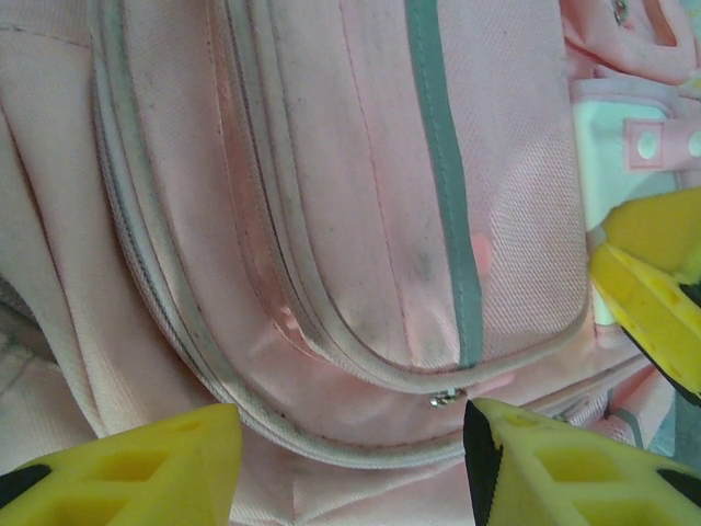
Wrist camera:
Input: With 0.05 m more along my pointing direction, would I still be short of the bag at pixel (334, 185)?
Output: no
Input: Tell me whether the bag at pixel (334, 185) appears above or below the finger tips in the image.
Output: above
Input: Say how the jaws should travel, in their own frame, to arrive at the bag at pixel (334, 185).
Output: left by 0.004 m; up by 0.043 m; forward by 0.034 m
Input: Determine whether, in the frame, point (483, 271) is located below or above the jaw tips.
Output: above
